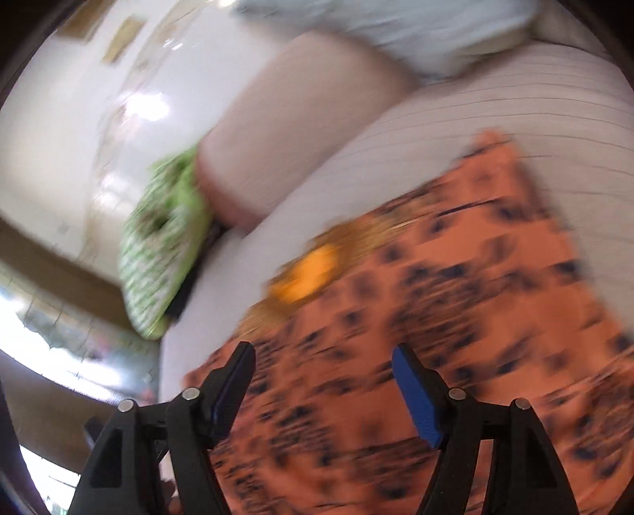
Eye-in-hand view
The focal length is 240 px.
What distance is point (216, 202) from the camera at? 0.519 meters
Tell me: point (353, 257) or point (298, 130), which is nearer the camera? point (353, 257)
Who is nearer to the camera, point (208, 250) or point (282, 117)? point (282, 117)
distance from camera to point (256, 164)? 0.440 meters
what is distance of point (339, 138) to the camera 0.406 meters
